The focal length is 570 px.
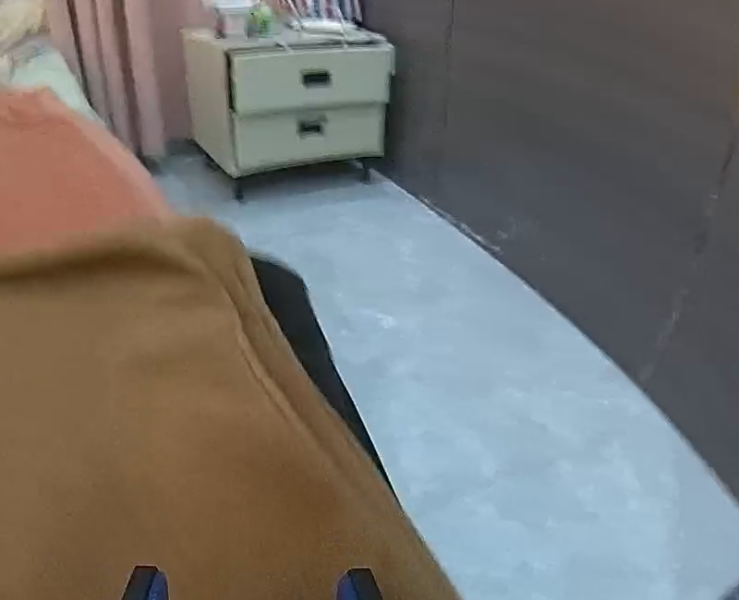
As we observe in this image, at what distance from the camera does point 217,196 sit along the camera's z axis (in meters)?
1.569

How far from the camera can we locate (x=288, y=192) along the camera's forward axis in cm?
166.6

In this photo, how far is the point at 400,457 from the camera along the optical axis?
926 mm

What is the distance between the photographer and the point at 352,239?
4.863ft

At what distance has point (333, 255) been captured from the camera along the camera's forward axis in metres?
1.402

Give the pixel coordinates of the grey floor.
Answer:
(490,418)
